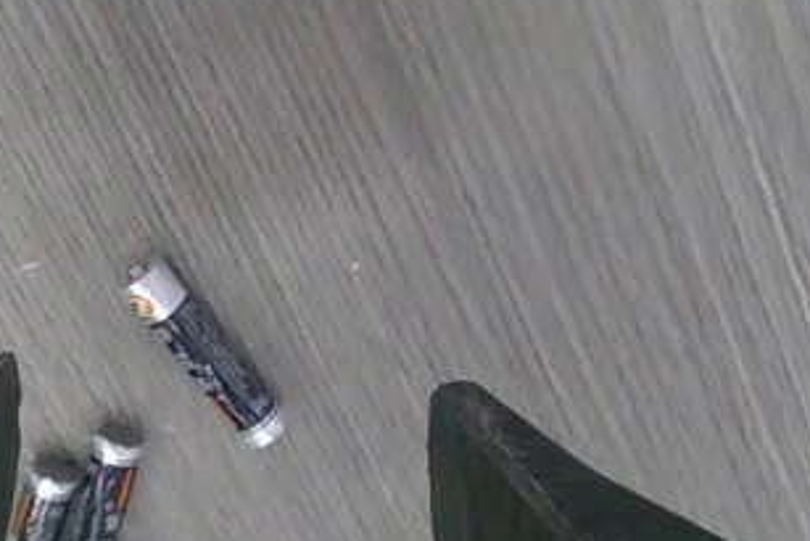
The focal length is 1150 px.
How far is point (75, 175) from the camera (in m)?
0.213
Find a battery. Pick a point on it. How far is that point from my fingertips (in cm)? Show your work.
Where the fingertips would meet: pixel (217, 392), depth ≈ 14.9 cm
Battery: pixel (175, 312), depth ≈ 21.7 cm
Ahead = object depth − fingertip depth = 21.7 − 14.9 = 6.8 cm
Right of the fingertips ≈ -0.9 cm
Down from the fingertips ≈ -0.7 cm
Straight-line distance = √(ahead² + right² + down²) = √(6.8² + (-0.9)² + (-0.7)²) = 6.9 cm
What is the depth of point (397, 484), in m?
0.239
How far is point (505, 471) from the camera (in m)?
0.105
